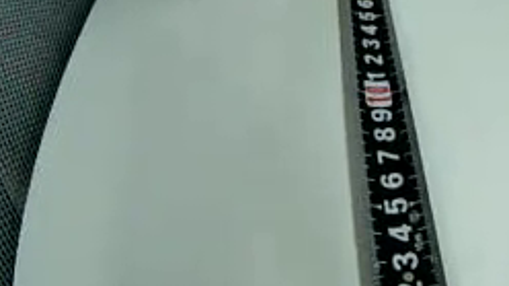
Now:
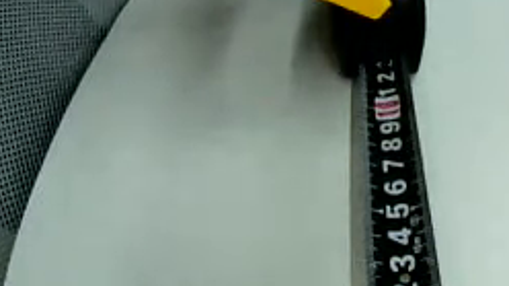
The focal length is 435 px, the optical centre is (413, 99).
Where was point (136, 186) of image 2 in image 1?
[171, 19]
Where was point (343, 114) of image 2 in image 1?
out of view
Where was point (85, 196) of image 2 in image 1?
[125, 37]
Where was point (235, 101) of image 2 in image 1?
out of view
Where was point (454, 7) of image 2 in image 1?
out of view
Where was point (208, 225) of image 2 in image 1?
[234, 26]
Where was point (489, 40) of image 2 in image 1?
out of view
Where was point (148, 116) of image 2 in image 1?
out of view
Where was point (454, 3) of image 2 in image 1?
out of view
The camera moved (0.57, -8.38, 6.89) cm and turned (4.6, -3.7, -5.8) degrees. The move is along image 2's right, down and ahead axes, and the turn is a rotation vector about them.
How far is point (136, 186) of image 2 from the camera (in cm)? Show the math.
Same point in image 1: (171, 19)
Lens distortion: too large to triangulate
Depth ≈ 17.3 cm
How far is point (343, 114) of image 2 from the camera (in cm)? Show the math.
Same point in image 1: out of view, so can't triangulate
Depth ≈ 20.4 cm
